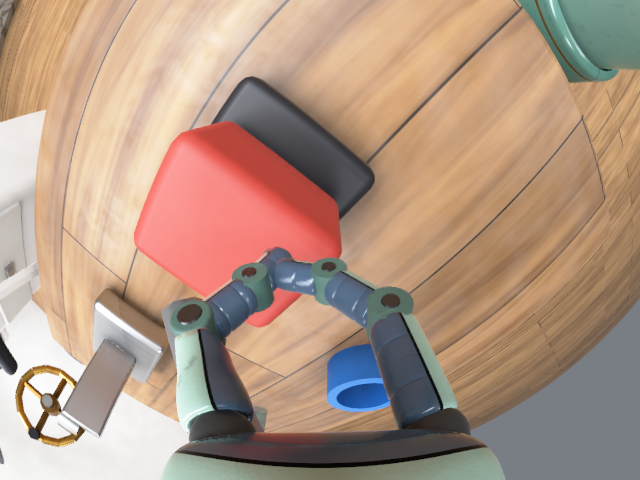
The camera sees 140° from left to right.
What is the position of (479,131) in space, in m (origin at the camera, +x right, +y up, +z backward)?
(0.132, 0.090, -0.176)

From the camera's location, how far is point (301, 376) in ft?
1.13

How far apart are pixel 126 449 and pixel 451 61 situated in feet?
10.67

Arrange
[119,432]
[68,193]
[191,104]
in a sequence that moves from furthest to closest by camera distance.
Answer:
[119,432], [68,193], [191,104]

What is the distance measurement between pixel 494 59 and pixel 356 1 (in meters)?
0.12

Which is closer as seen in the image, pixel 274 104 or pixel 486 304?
pixel 274 104

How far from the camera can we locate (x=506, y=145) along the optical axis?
0.586ft

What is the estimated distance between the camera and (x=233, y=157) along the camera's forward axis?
10.8cm

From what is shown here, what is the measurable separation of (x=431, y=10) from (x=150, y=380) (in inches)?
27.29

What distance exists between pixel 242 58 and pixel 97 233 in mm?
257

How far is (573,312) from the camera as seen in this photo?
54.84 inches

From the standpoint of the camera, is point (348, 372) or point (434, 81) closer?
point (434, 81)

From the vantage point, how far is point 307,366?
0.33 m

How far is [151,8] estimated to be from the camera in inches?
4.87

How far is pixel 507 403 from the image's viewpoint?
7.202 feet

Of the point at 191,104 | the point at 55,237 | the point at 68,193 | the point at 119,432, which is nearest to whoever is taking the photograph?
the point at 191,104

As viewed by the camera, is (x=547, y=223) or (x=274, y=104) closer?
(x=274, y=104)

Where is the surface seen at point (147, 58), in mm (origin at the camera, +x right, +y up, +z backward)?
(-145, 153, -148)

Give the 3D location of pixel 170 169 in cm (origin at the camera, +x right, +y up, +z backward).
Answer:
(-6.6, 3.1, -10.0)

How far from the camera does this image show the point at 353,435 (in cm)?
3.0

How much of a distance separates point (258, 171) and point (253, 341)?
0.25m

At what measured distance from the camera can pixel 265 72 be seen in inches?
6.37

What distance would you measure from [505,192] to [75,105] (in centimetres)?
44.0
